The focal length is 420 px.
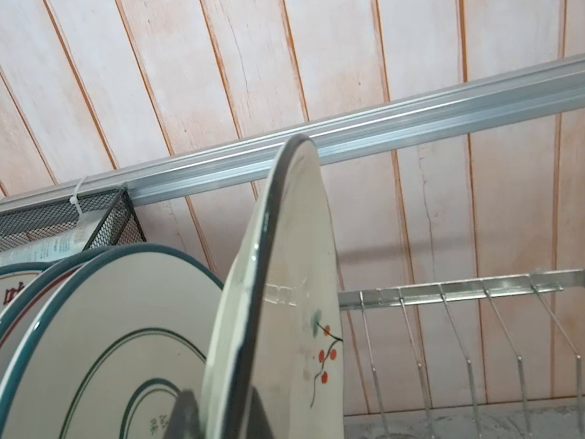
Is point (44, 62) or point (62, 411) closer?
point (62, 411)

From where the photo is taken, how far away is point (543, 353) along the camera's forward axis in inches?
22.27

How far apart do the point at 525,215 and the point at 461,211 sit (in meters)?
0.061

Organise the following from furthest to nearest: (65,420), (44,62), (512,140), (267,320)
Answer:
1. (512,140)
2. (44,62)
3. (65,420)
4. (267,320)

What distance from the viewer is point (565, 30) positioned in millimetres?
381

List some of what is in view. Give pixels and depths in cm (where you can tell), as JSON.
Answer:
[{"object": "cream plate", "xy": [284, 279]}, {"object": "green-ringed plate", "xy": [83, 370], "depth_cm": 15.1}]

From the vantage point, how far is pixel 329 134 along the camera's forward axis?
0.394 metres

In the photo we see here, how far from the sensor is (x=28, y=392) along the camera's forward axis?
0.408ft

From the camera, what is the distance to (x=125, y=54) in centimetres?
36.7

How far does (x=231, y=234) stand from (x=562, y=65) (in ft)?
1.104

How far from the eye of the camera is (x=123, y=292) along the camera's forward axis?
6.87 inches

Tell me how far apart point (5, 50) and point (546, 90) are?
0.485 meters

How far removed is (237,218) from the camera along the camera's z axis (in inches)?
18.51

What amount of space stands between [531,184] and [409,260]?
0.135 m

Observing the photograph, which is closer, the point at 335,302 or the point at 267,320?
the point at 267,320

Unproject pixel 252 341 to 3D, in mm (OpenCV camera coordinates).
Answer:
(-8, 21, 80)

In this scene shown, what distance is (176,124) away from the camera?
407 mm

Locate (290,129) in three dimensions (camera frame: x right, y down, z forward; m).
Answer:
(-0.005, -0.083, 0.410)
